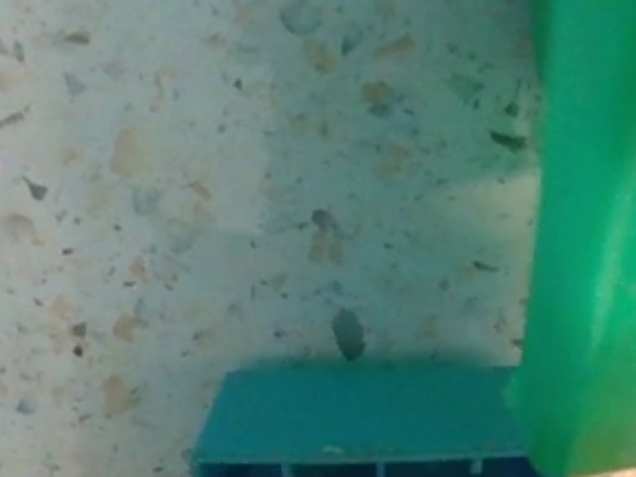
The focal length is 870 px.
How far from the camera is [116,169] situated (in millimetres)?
91

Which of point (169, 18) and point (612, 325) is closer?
point (612, 325)

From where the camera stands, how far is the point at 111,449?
0.322 ft

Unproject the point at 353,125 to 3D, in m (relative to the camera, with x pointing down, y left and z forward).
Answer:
(-0.012, -0.004, 0.088)

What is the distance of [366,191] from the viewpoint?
0.294 feet

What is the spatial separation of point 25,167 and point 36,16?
0.051ft

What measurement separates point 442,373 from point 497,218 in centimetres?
1.7

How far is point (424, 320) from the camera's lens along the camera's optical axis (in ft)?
0.303

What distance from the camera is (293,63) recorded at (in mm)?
87

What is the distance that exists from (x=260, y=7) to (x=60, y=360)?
0.044m

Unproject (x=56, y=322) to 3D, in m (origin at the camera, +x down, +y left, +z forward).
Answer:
(0.009, 0.028, 0.095)

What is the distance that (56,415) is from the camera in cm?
9.8

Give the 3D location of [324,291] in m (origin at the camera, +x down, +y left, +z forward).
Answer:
(0.006, -0.001, 0.092)

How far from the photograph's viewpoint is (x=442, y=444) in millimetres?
74

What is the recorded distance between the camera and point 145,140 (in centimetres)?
9.0

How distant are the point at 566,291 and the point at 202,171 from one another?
0.172ft

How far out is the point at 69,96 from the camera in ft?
0.294

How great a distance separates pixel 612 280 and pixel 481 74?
0.047 m

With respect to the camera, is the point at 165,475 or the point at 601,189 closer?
the point at 601,189

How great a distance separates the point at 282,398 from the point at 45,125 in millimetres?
37

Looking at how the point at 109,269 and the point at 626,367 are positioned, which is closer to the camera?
the point at 626,367
